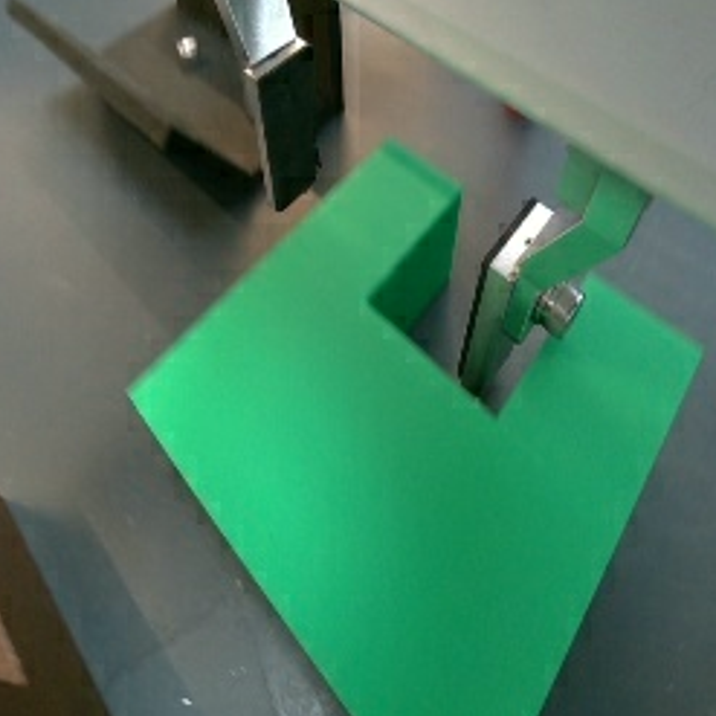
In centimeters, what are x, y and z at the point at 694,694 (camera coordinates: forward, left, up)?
(10.4, -7.7, -5.8)

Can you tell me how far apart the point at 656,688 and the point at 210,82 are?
0.768 ft

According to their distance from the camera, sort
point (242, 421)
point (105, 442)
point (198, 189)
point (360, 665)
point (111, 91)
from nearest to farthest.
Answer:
point (360, 665) < point (242, 421) < point (105, 442) < point (111, 91) < point (198, 189)

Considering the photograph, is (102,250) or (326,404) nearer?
(326,404)

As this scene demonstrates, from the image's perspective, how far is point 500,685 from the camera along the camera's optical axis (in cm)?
8.0

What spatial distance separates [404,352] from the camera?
112mm

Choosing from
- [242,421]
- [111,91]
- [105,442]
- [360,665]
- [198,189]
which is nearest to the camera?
[360,665]

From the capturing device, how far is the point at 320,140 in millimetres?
200

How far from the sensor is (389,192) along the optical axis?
5.44 inches

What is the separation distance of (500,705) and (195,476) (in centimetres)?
7.0

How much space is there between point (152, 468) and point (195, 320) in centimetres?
4.2

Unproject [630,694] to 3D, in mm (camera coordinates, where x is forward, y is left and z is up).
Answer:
(104, -63, -58)

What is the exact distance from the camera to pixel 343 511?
95mm

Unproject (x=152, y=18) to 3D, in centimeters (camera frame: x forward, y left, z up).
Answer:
(24.1, 11.1, 13.8)

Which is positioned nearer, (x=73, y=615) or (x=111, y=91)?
(x=73, y=615)

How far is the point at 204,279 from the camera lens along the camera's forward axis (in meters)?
0.166

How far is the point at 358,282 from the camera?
0.402 feet

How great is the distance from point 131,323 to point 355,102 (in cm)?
12.4

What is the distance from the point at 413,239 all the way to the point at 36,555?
125 mm

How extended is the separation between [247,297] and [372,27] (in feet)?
0.567

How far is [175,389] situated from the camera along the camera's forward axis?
4.33 inches

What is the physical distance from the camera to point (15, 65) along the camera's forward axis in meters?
0.238

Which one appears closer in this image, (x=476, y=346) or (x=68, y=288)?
(x=476, y=346)
